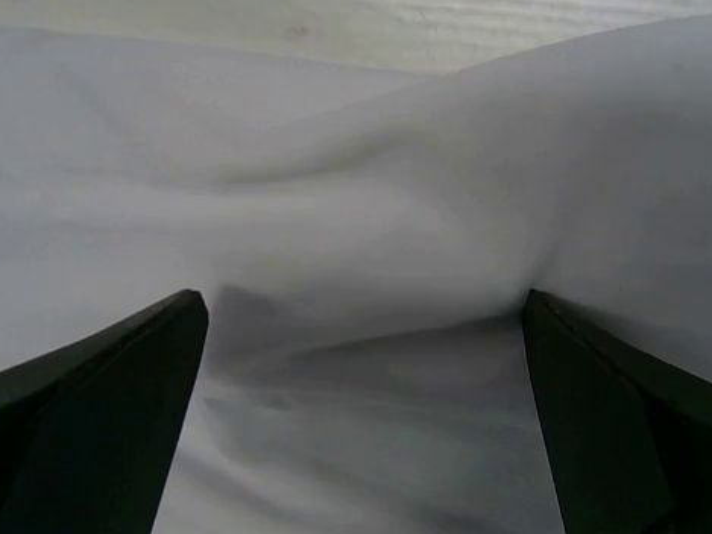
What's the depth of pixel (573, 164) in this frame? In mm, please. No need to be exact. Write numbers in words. one hundred thirty-three millimetres
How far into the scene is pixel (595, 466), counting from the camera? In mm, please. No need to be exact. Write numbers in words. one hundred millimetres
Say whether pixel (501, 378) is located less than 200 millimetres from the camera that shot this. yes
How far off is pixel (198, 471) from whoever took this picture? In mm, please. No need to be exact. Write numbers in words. two hundred three millimetres
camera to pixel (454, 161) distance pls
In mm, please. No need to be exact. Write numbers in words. one hundred forty-two millimetres
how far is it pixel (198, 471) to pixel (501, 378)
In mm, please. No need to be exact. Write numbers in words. one hundred nine millimetres
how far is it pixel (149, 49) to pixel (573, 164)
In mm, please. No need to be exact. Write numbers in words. one hundred fourteen millimetres
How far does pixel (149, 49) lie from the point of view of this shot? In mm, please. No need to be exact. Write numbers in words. one hundred sixty millimetres
